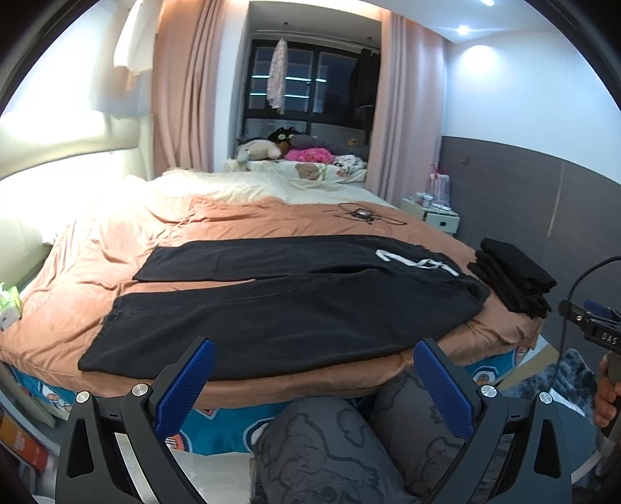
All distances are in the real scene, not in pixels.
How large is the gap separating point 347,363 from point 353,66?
2.967 m

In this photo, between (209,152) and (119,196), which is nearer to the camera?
(119,196)

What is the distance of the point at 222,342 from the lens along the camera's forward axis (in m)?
0.355

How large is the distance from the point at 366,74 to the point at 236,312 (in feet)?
7.753

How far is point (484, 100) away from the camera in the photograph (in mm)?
1163

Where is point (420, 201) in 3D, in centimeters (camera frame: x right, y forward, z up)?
(85.5, 170.1, 51.3)

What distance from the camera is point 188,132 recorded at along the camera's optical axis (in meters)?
1.361

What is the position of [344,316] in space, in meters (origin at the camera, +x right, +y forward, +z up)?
(0.062, 0.435, -0.091)

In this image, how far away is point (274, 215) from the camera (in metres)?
0.953

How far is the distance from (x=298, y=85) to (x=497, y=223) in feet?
7.773

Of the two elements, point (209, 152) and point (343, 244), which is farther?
point (209, 152)

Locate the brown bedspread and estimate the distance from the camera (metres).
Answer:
[117,248], 0.566 metres

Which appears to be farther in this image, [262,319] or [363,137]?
[363,137]

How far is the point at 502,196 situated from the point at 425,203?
634mm

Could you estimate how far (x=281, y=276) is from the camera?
0.563 m

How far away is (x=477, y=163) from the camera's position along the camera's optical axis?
1417 millimetres

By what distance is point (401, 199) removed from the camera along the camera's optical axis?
6.156ft

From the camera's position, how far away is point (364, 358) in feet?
1.131
